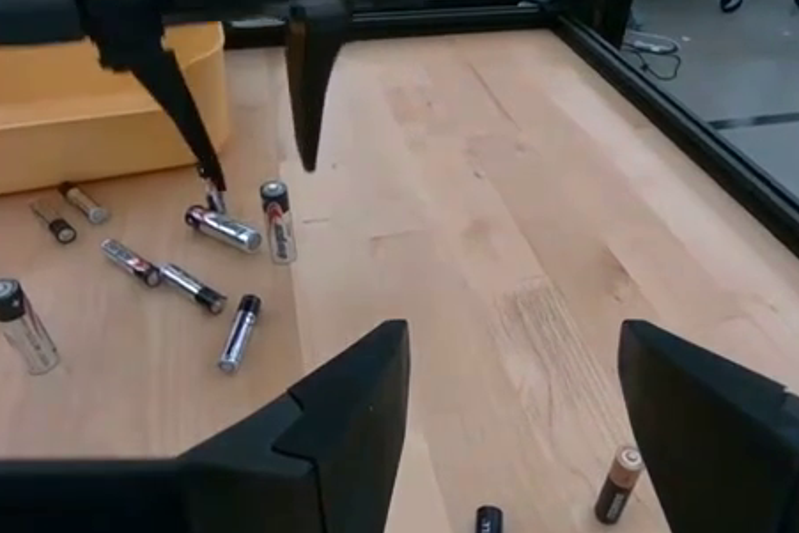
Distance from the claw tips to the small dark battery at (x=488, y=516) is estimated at 0.143 meters.
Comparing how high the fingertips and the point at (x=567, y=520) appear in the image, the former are higher.
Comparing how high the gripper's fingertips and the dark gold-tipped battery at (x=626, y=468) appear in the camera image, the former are higher.
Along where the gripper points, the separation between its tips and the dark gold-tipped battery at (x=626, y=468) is 0.071 meters.
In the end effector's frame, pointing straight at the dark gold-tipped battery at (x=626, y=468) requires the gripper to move down.
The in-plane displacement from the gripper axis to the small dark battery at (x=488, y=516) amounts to 0.001 meters to the left and 0.122 meters down.
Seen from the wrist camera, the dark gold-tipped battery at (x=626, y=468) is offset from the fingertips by 0.049 meters to the right.
